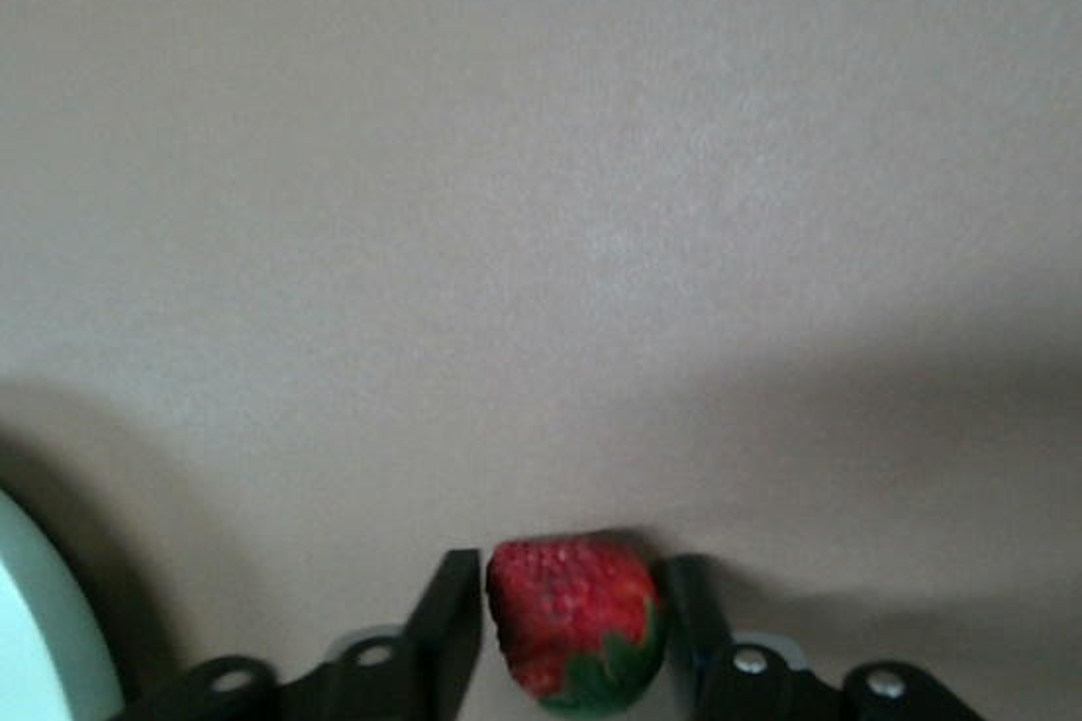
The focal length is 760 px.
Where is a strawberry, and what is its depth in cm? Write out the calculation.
Location: (573, 637)
Edges: (567, 538), (590, 716)
Apparent span = sqrt((590 - 567)**2 + (716 - 538)**2) = 179 px
Real span ~ 3.1 cm
Distance = focal length * real span / apparent span = 760 * 3.1 / 179 = 13.2 cm
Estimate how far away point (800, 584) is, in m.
0.15
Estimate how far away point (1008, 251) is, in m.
0.13
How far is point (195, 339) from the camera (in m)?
0.19
